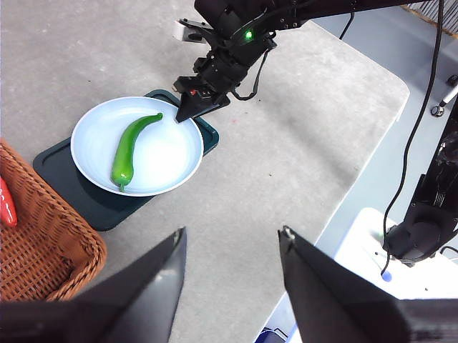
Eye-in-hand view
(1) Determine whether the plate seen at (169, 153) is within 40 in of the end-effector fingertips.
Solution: yes
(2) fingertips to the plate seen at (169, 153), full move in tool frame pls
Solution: left 4.3 in, down 3.6 in, forward 16.1 in
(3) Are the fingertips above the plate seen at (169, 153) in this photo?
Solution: no
